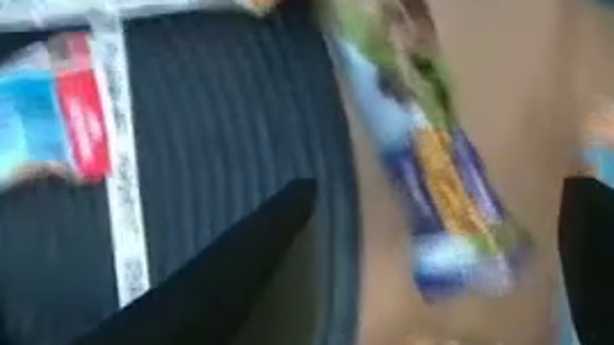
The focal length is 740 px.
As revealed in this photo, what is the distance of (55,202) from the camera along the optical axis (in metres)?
0.23

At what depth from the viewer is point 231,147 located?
225 millimetres

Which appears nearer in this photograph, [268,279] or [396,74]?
[268,279]

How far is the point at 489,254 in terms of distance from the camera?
0.686 feet

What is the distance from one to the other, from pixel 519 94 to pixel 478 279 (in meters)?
0.06

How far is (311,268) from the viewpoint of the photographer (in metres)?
0.10

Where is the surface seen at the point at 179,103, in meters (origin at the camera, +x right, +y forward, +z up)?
(-0.038, 0.226, 0.021)

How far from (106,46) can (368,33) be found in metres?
0.08

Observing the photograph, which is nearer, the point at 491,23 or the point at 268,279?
the point at 268,279

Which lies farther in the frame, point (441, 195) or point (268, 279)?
point (441, 195)

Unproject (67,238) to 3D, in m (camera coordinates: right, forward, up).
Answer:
(-0.069, 0.225, -0.018)

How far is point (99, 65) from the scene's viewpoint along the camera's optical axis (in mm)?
219

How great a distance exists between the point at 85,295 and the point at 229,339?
170 millimetres

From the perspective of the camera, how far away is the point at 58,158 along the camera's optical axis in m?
0.21

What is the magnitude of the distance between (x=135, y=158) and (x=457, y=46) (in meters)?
0.10

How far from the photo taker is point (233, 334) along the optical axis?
0.07 meters

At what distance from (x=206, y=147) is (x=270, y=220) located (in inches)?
5.41

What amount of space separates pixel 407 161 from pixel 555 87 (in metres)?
0.06

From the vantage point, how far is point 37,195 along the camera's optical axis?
0.23 meters

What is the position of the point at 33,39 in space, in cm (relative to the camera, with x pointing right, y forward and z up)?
(-8.1, 22.5, 4.0)

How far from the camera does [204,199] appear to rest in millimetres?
224
